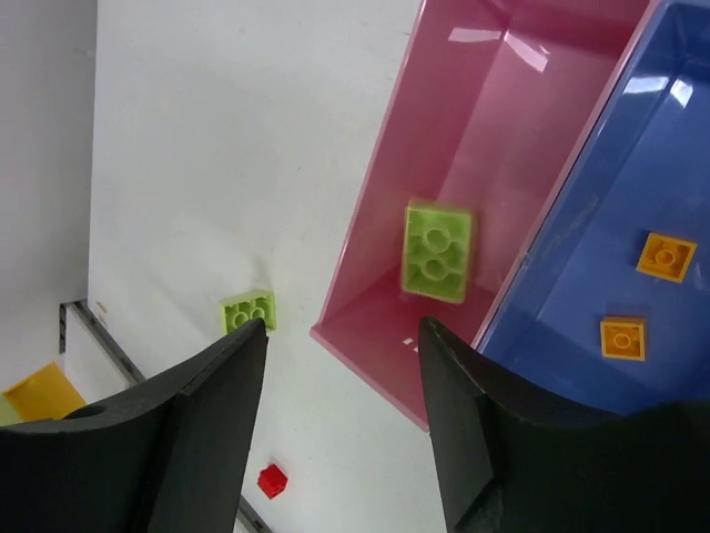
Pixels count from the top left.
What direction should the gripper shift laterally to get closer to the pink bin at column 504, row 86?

right

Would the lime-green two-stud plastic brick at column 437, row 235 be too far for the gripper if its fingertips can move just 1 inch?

yes

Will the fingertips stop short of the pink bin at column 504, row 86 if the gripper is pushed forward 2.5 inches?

yes

